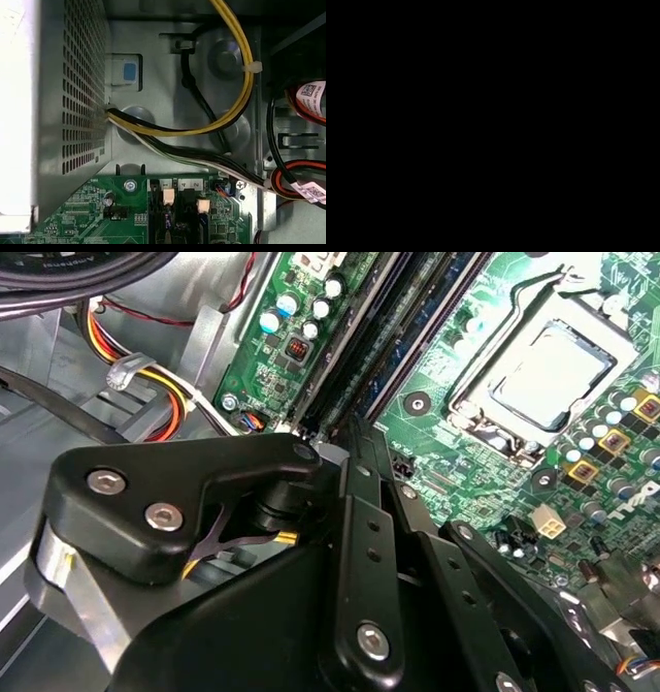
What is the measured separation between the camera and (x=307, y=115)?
149mm

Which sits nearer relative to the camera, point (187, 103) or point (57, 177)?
point (57, 177)

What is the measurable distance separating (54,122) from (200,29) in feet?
0.554

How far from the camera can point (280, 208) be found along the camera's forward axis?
21.6 cm

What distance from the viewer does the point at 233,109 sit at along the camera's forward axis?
0.150m

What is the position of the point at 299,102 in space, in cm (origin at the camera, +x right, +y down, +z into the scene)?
(7.0, -1.0, 15.5)

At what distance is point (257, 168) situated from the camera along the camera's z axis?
0.208 meters

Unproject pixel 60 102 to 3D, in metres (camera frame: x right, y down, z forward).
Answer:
(-0.024, -0.005, 0.069)

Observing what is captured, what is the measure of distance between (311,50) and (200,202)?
0.105 m

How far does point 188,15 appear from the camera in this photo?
0.203m

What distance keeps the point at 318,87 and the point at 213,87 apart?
0.260 feet

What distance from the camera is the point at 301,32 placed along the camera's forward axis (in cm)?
17.1

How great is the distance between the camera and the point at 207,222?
7.05 inches

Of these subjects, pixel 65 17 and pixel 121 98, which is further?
pixel 121 98

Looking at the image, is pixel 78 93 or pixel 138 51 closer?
pixel 78 93

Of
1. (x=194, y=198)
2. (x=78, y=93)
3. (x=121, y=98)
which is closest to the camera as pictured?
(x=78, y=93)

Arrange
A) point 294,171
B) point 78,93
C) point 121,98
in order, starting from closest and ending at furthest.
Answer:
point 78,93, point 294,171, point 121,98

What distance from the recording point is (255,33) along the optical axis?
212 mm

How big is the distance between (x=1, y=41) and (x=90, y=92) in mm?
66

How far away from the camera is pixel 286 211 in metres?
0.217

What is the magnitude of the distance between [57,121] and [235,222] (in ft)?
0.541

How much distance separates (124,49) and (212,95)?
2.77 inches

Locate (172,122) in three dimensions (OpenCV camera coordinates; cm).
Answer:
(0.7, 0.1, 20.8)
